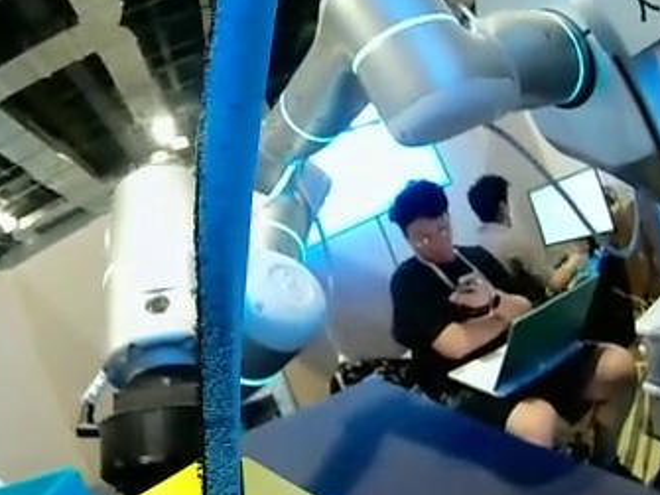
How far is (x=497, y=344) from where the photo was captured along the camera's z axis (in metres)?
1.29

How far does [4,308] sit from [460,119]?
2783 millimetres

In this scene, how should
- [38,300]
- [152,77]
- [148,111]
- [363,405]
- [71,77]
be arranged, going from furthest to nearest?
[148,111], [152,77], [71,77], [38,300], [363,405]

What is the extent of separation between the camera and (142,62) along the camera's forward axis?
4.71 meters

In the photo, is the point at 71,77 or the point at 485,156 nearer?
the point at 485,156

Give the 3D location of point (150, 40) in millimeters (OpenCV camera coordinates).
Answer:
(-2049, -2681, 4431)

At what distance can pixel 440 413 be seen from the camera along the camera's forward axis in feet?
2.17

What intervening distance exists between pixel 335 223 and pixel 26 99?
4.51m

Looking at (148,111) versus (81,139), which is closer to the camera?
(81,139)

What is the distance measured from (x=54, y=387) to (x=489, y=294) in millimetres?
2531

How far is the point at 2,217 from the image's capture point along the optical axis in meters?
5.36

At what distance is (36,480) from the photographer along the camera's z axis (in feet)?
1.72

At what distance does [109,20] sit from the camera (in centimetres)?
372.8

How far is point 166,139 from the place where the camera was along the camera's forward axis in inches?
241.20

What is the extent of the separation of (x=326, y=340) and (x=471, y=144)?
150.4 cm

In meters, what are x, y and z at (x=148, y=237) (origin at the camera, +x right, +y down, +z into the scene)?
(-0.129, -0.009, 0.279)

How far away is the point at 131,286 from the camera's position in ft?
0.83
